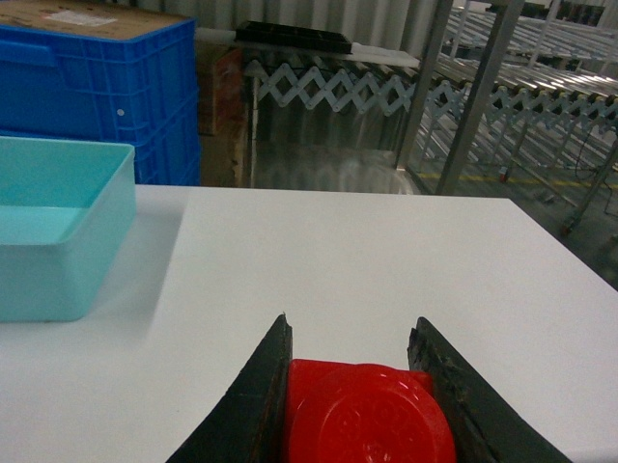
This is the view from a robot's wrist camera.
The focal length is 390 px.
<question>Distance, the spot at (237, 281) to the red block located at (366, 419) in centimetres?</question>
<answer>41.8cm</answer>
<question>Distance, the spot at (396, 95) to the spot at (489, 73) in centimetres?</question>
<answer>66.9cm</answer>
<question>Distance, the spot at (322, 91) to the spot at (371, 389) in centimetres?</question>
<answer>155.4cm</answer>
<question>Distance, the spot at (357, 312) to the spot at (310, 269) in centimetres?</question>
<answer>9.1cm</answer>
<question>Need the closer of the spot at (237, 281) and the red block located at (366, 419) to the camera.</question>
<answer>The red block located at (366, 419)</answer>
<question>How far is the spot at (322, 91) from where the picture was taken in centimetres?</question>
<answer>149.9cm</answer>
<question>Distance of the spot at (489, 73) from the lens in centimetres?</question>
<answer>93.8cm</answer>
